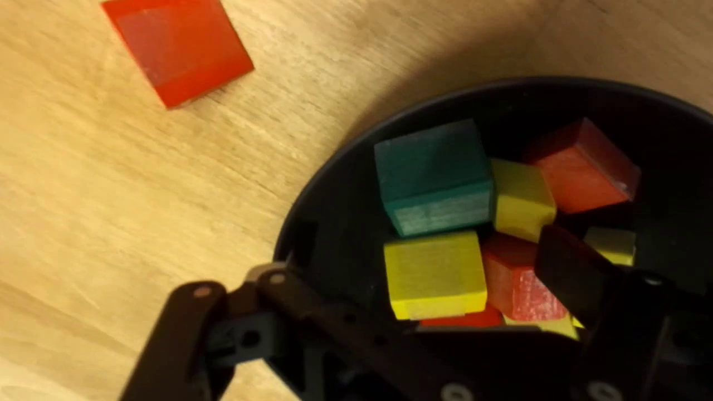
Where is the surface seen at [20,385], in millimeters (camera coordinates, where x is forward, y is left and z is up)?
(308, 253, -138)

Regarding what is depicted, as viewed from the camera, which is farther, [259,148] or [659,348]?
[259,148]

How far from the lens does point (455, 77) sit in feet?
0.566

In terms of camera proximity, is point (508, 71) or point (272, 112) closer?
point (508, 71)

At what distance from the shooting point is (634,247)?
17.3 centimetres

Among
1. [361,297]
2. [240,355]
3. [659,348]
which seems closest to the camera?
[659,348]

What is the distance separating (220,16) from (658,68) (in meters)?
0.177

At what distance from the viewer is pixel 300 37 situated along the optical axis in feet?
0.572

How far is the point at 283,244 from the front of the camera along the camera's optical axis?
15.8 centimetres

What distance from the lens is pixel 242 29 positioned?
17.6 centimetres

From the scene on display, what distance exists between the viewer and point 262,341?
114 millimetres

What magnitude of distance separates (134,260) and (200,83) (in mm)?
132

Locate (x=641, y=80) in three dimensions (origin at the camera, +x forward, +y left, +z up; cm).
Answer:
(16.3, -11.3, 4.9)

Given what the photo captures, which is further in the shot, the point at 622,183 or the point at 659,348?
the point at 622,183

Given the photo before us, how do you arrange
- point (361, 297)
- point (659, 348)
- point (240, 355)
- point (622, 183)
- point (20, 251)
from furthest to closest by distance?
1. point (20, 251)
2. point (361, 297)
3. point (622, 183)
4. point (240, 355)
5. point (659, 348)

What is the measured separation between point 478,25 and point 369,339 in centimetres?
13.5

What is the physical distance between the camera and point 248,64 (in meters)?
0.180

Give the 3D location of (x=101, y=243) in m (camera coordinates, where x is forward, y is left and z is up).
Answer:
(0.238, 0.149, -0.024)

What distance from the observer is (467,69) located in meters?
0.170

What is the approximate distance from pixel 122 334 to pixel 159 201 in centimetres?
11.0

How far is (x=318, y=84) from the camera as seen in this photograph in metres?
0.182

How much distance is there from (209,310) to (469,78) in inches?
5.33

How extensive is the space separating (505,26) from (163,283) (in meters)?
0.227
